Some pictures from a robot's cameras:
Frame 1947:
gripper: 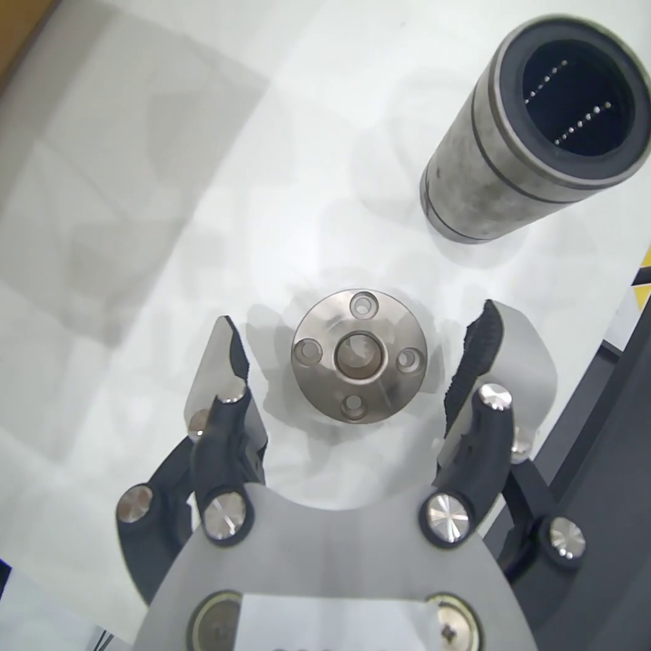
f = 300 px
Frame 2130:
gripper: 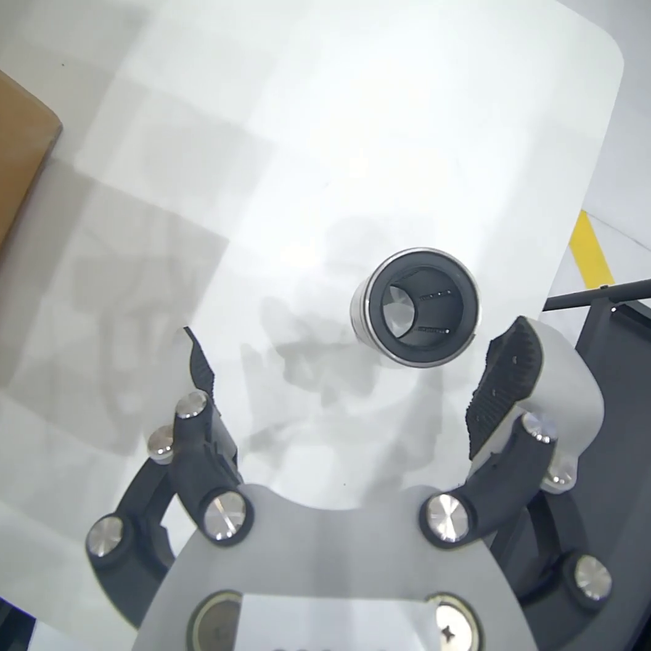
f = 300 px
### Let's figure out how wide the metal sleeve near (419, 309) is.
Close to 2.0 inches.

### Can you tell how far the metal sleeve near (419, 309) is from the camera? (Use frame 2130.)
Its depth is about 7.1 inches.

